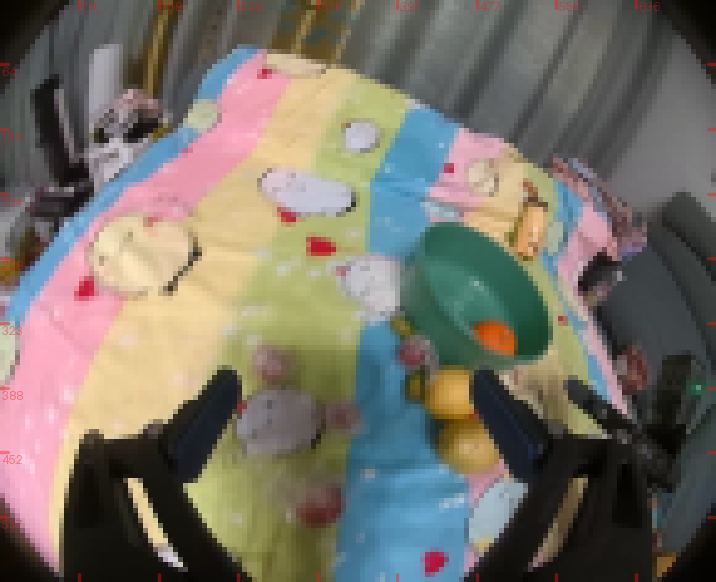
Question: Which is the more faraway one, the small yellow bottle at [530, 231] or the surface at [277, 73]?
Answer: small yellow bottle at [530, 231]

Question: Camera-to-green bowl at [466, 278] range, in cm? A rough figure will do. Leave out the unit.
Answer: 39

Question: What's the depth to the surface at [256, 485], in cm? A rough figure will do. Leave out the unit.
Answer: 15

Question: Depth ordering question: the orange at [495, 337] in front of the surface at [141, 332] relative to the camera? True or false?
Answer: False.

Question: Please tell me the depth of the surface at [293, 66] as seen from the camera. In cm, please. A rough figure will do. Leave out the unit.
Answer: 42

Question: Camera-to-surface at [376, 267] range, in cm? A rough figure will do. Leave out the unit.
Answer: 36

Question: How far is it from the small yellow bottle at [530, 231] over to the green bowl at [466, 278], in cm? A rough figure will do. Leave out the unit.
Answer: 29

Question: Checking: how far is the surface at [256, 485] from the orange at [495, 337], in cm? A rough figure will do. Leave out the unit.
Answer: 27

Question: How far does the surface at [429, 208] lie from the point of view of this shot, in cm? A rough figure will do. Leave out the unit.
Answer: 57

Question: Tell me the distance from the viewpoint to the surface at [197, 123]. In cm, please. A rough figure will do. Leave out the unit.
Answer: 41

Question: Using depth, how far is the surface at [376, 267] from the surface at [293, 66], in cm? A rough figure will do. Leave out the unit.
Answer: 48

